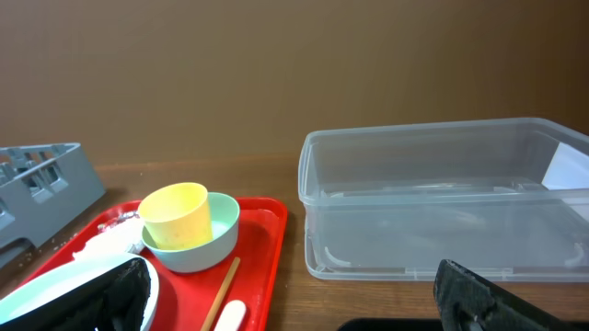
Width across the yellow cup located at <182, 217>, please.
Maybe 0.065 m.
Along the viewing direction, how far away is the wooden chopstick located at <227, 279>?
The depth is 0.327 m.
